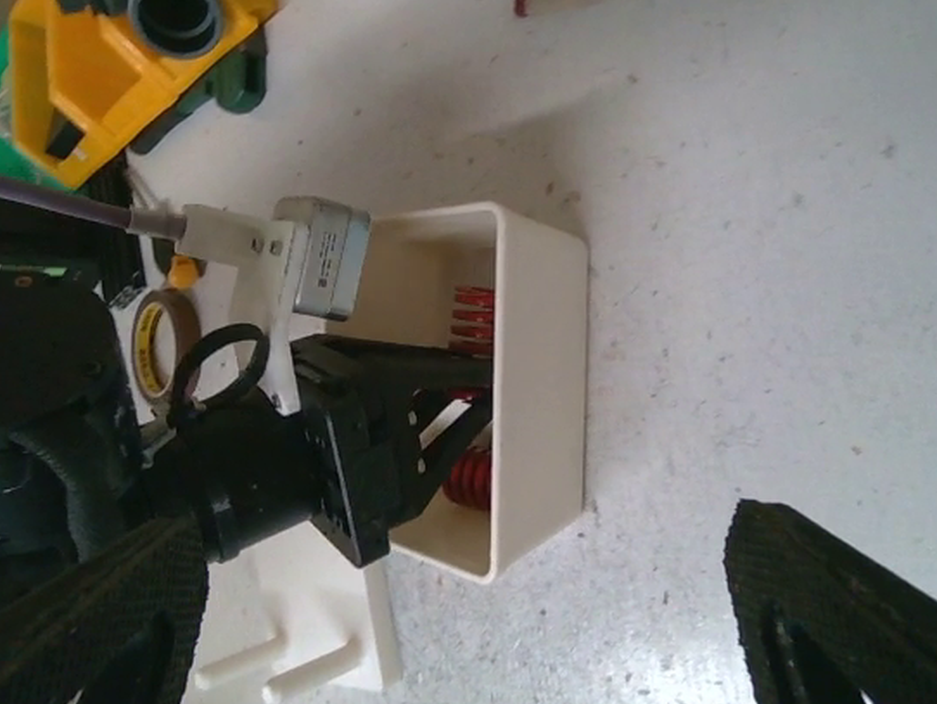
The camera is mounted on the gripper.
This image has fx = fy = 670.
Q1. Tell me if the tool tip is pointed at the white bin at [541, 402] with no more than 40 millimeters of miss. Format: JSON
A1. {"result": false}

